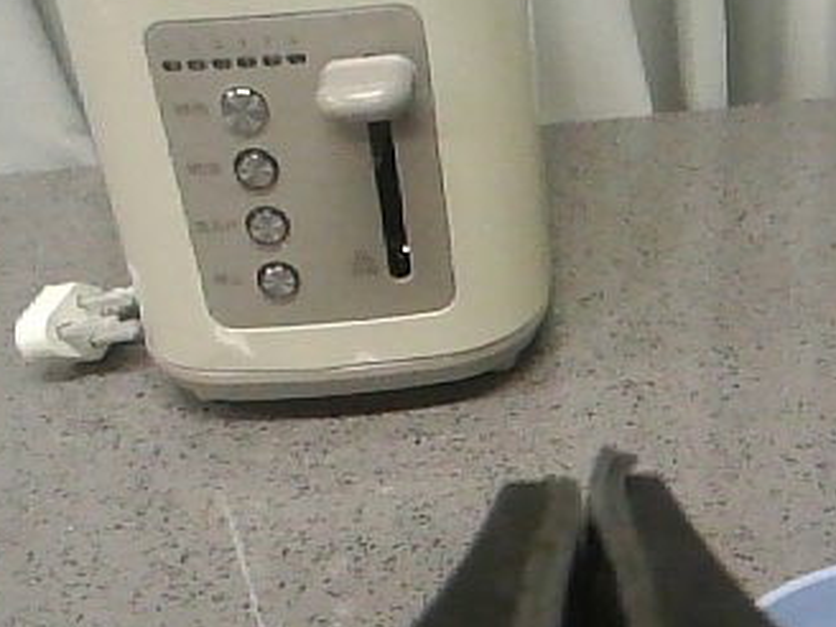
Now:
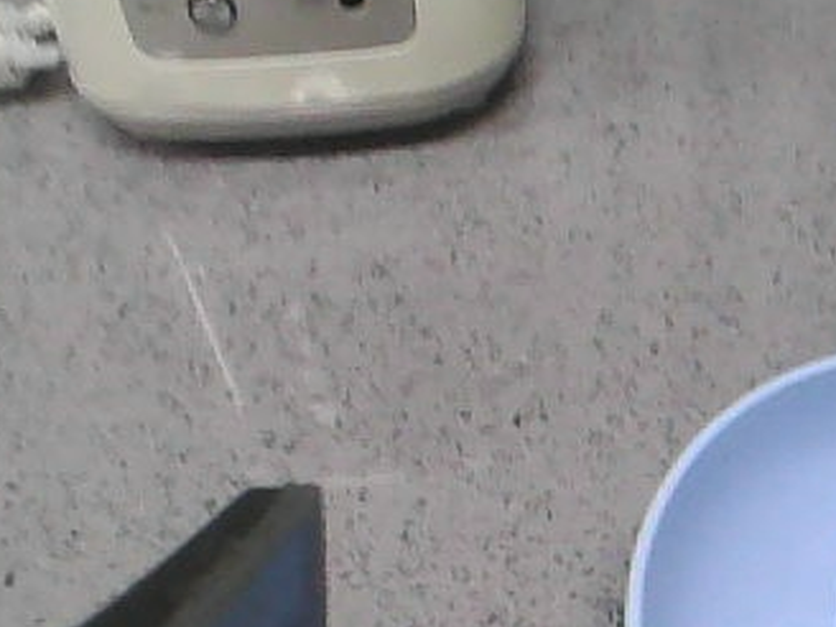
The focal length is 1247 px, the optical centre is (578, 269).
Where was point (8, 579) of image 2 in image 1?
out of view
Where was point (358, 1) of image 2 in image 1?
[405, 272]
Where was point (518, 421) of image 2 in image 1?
out of view
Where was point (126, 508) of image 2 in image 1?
out of view
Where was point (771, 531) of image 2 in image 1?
out of view
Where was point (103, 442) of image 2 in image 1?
out of view
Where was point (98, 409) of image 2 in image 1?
out of view
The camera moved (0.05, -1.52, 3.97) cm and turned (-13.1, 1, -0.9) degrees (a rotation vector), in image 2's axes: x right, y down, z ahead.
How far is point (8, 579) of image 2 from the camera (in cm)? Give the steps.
Same point in image 1: out of view, so can't triangulate
Depth ≈ 30.2 cm
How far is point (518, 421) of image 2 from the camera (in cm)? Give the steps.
Same point in image 1: out of view, so can't triangulate
Depth ≈ 33.0 cm
